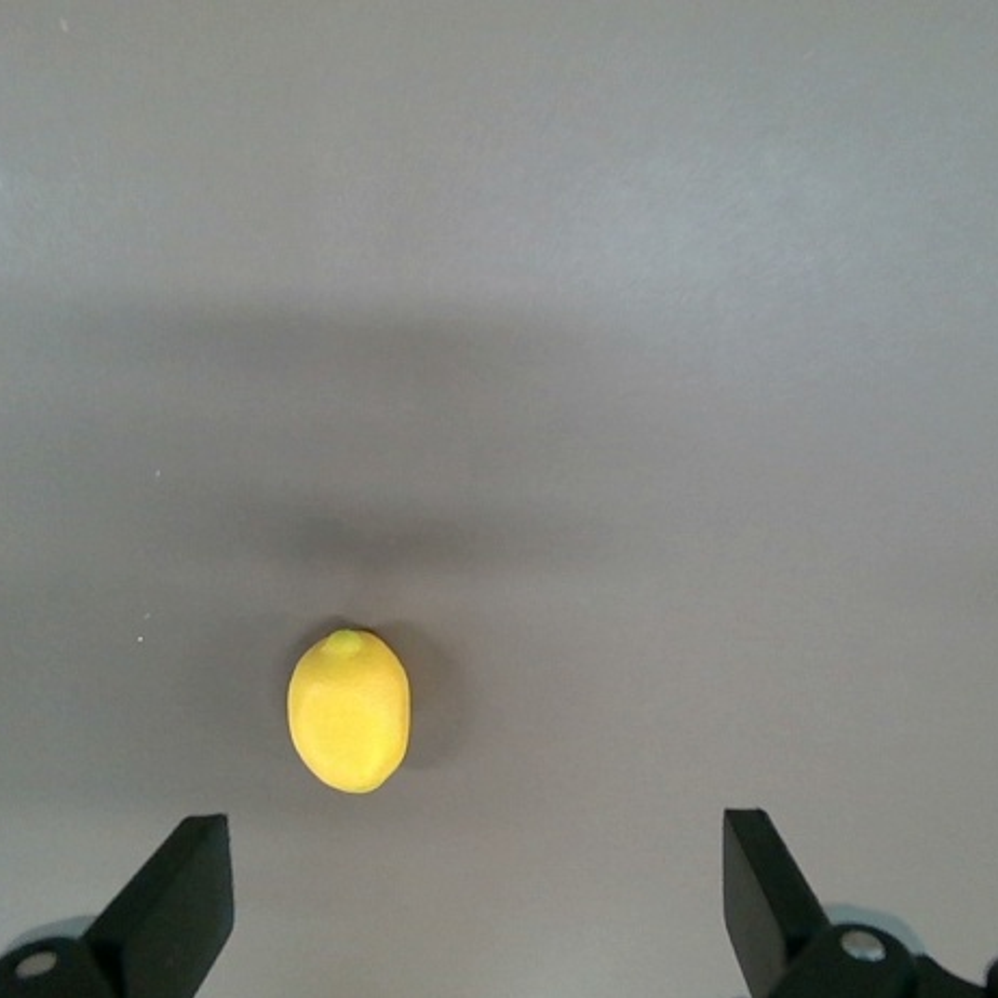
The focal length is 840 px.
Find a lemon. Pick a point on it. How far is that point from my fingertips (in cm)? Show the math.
Where the fingertips would meet: at (477, 826), depth ≈ 16.4 cm
Lemon: at (346, 692), depth ≈ 42.5 cm
Forward = object depth − fingertip depth = 42.5 − 16.4 = 26.1 cm
Right of the fingertips ≈ -8.4 cm
Down from the fingertips ≈ 2.7 cm
Distance = √(forward² + right² + down²) = √(26.1² + (-8.4)² + 2.7²) = 27.6 cm
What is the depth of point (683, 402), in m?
0.429
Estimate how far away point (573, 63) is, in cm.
38.8
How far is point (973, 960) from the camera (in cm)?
51.5
